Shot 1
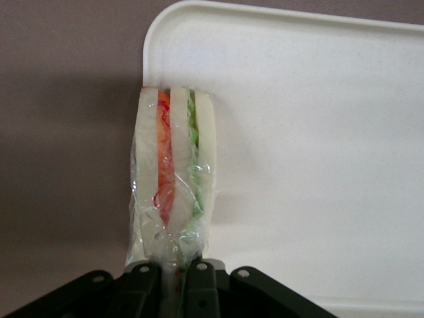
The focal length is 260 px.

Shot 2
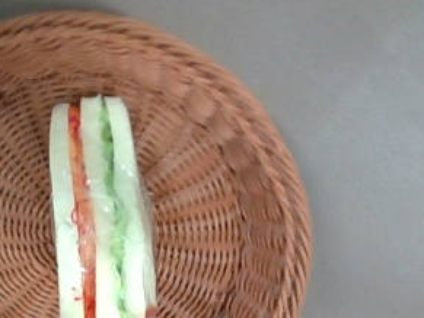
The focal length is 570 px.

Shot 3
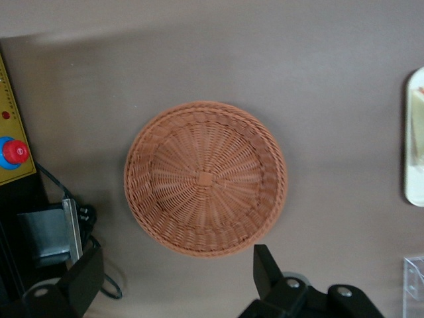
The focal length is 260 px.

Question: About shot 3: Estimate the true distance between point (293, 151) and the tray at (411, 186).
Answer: The distance is about 242mm.

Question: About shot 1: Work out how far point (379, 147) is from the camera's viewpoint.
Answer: That's 204mm.

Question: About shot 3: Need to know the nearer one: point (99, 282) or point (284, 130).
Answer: Pretty sure it's point (99, 282).

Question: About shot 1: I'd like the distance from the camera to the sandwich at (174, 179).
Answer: Approximately 144mm.

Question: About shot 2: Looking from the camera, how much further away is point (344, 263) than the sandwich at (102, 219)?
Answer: Around 90mm, I think.

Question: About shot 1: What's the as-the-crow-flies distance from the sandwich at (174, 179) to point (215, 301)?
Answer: Estimated: 72mm.

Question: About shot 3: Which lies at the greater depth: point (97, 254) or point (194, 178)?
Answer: I'd go with point (194, 178).

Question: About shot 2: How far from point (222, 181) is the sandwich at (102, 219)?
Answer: That's roughly 95mm.

